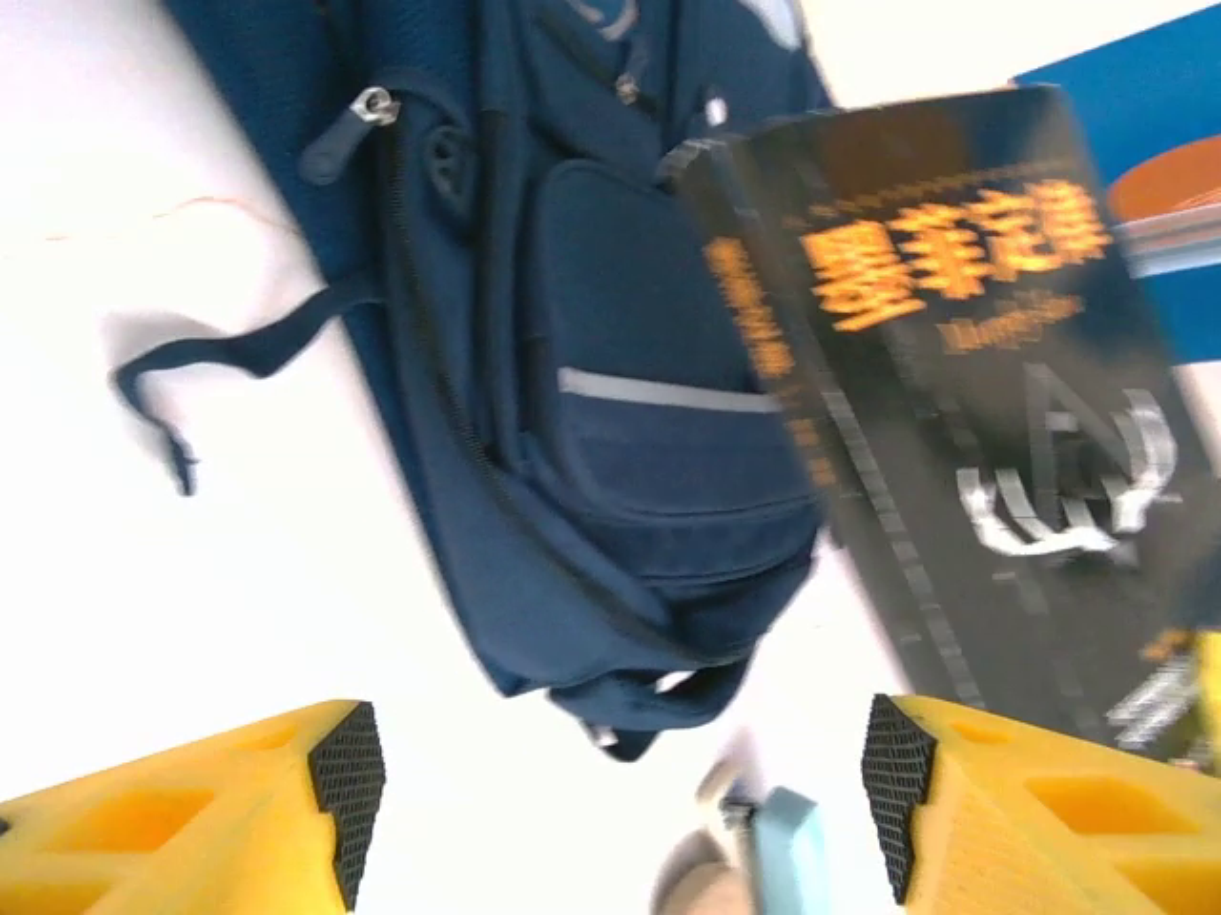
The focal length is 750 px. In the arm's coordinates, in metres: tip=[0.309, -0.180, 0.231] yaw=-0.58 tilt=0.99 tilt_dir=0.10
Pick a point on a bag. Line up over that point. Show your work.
Bag: at (573, 384)
Going straight down, the gripper lands at: (107, 621)
Error right in the image ≈ 0.137 m
Error up in the image ≈ 0.084 m
Image right, in the arm's axes = (cos(yaw), sin(yaw)) = (cos(-0.58), sin(-0.58)) = (0.836, -0.548)
Image up, in the arm's axes = (-sin(yaw), cos(yaw)) = (0.548, 0.836)
Move = error right × image right + error up × image up = 0.137 × (0.836, -0.548) + 0.084 × (0.548, 0.836) = (0.161, -0.005) m
New position = tip + move = (0.309, -0.180) + (0.161, -0.005) = (0.470, -0.185) m
Length of the move = √(0.161² + (-0.005)²) = 0.161 m
Already lined up (within 0.02 m)? 0.161 ≥ 0.02, so no
